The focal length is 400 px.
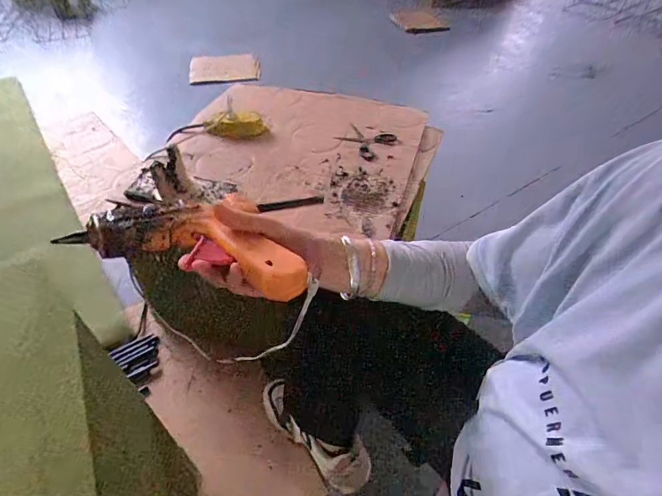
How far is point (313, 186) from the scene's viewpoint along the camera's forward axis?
0.81m

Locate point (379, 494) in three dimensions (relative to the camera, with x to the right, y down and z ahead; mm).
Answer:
(84, 429, 697)

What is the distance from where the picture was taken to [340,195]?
2.607ft

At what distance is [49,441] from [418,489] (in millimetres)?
619

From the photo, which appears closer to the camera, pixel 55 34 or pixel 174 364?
pixel 174 364

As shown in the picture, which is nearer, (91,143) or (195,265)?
(195,265)

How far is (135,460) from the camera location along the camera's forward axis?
2.351ft

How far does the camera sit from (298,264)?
0.36 m

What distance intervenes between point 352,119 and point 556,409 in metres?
0.80

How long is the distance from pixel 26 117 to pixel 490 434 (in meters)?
1.75

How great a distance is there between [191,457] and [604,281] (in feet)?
2.51

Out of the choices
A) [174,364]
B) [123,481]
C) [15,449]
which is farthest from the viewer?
[174,364]

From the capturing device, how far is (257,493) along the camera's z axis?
74.2cm

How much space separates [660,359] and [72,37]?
262.1cm

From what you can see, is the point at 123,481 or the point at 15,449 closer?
the point at 15,449

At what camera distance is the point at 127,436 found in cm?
72.4

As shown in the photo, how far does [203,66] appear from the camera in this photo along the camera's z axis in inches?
70.00

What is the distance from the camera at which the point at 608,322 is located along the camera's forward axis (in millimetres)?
250

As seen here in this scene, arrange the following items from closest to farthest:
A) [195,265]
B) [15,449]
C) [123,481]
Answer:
[195,265]
[15,449]
[123,481]

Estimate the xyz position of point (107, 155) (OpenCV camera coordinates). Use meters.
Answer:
(-0.787, -0.328, 1.412)

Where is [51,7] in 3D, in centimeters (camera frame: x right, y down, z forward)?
(-138.6, -119.4, 198.6)

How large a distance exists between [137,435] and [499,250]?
708mm

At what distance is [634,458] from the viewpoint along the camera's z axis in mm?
229
